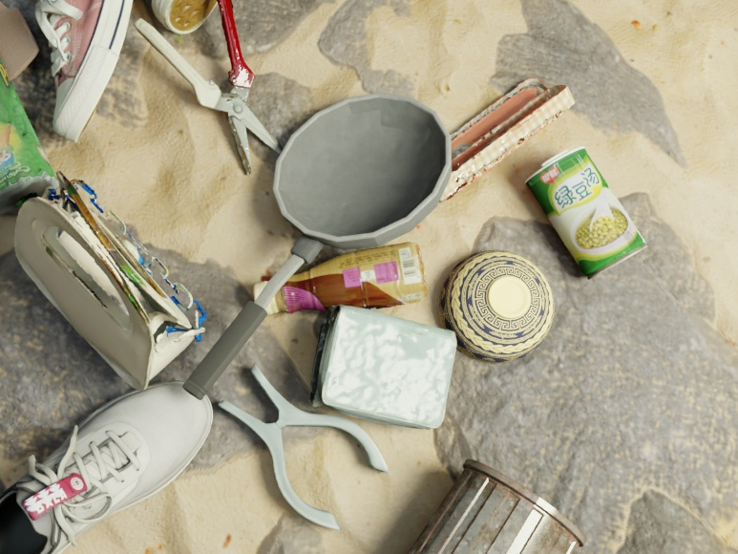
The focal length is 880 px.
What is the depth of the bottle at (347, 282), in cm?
85.0
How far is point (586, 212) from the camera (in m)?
0.84
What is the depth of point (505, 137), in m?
0.87
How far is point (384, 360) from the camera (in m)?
0.80
